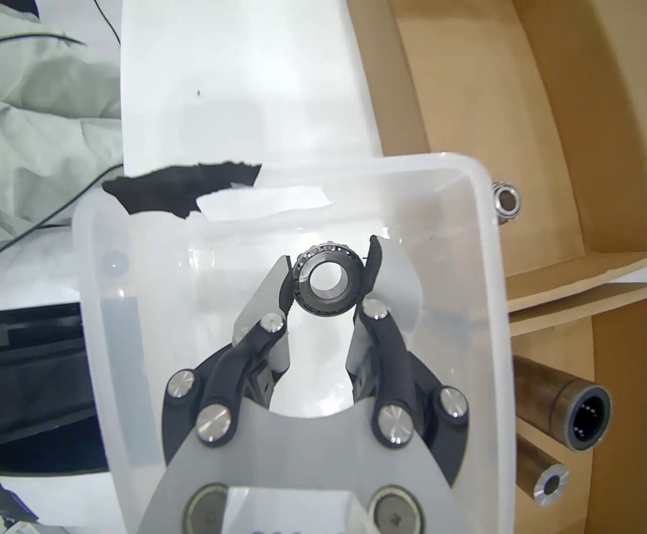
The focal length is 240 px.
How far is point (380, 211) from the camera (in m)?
0.201
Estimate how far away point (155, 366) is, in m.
0.188
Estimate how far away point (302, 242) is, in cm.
20.4
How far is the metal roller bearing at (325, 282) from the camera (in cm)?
12.5
